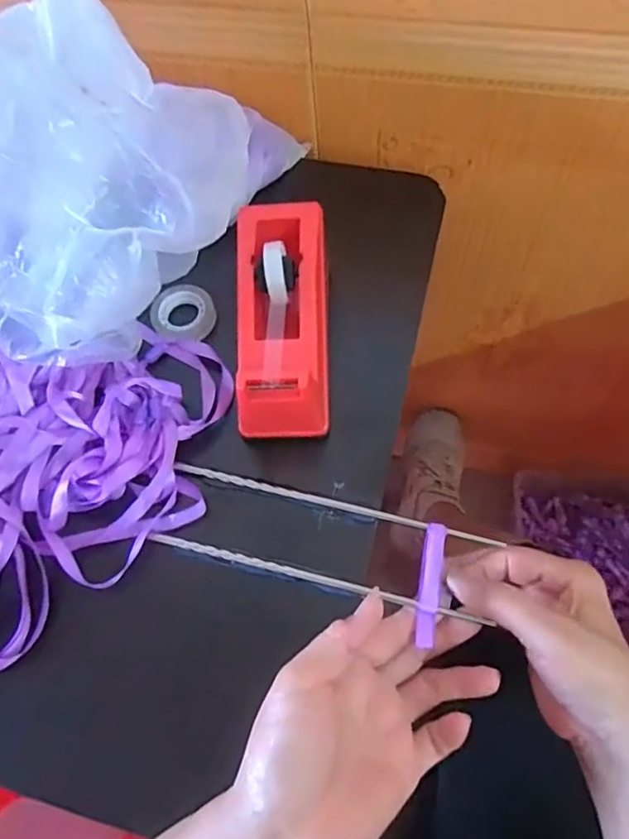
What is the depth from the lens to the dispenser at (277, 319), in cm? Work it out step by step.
Edge pixels: (283, 203), (283, 439)
Actual size across the view ~ 15.8 cm
Size in the image = 439 - 203 = 236 px
Focal length ~ 580 px
Distance = focal length * actual size / size in the image = 580 * 15.8 / 236 = 38.8 cm
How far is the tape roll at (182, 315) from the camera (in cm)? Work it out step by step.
Edge pixels: (149, 312), (216, 312)
Actual size across the view ~ 5.1 cm
Size in the image = 216 - 149 = 67 px
Distance = focal length * actual size / size in the image = 580 * 5.1 / 67 = 44.1 cm
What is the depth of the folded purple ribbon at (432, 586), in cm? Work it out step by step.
Edge pixels: (438, 524), (422, 649)
Actual size across the view ~ 7.6 cm
Size in the image = sqrt((438 - 422)**2 + (649 - 524)**2) = 126 px
Distance = focal length * actual size / size in the image = 580 * 7.6 / 126 = 35.0 cm
